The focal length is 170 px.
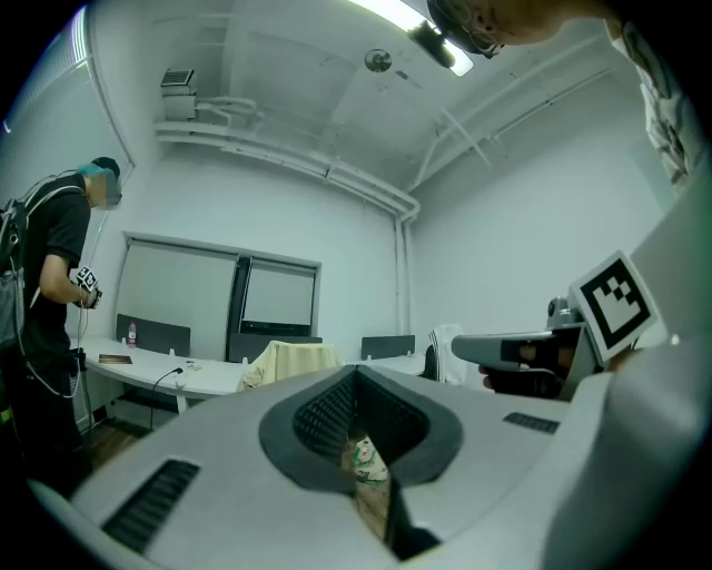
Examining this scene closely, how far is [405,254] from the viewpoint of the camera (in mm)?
2356

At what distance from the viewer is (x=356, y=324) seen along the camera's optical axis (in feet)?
5.835

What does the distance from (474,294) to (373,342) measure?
1.198m

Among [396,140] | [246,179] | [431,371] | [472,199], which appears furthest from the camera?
[396,140]

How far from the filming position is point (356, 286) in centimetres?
187.7

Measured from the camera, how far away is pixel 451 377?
1.109 m

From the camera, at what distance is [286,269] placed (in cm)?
170.6

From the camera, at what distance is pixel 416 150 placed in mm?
1972

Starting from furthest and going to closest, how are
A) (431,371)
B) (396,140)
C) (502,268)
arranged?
1. (396,140)
2. (502,268)
3. (431,371)

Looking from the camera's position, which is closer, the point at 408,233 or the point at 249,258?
the point at 249,258

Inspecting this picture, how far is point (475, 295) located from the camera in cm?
155.6

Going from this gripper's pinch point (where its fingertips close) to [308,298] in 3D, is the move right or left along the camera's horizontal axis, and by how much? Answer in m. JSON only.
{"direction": "left", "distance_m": 0.502}

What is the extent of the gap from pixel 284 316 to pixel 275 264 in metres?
0.546

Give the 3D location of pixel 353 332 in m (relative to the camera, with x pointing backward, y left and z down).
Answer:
(-1.738, 0.015, 0.529)

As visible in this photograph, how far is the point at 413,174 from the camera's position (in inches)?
91.92

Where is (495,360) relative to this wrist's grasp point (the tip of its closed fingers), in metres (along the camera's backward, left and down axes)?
(-0.001, -0.112, 0.013)

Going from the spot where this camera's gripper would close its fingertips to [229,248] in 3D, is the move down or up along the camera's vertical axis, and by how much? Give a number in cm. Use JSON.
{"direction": "up", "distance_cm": 36.9}

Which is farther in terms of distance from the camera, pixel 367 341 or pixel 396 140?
pixel 396 140

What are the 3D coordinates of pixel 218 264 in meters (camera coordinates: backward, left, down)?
(-1.335, 1.288, -0.172)

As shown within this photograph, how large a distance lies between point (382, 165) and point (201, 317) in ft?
9.735

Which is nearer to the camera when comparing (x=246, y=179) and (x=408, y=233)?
(x=246, y=179)

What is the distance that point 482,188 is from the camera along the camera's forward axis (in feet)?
5.174

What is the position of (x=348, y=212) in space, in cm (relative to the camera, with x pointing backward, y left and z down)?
(-205.3, 7.5, -90.2)

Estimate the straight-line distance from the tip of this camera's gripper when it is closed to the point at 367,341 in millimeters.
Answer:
1668

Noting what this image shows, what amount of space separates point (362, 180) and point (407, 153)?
0.881m

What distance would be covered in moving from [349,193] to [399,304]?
1635 mm

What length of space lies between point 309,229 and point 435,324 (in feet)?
6.008
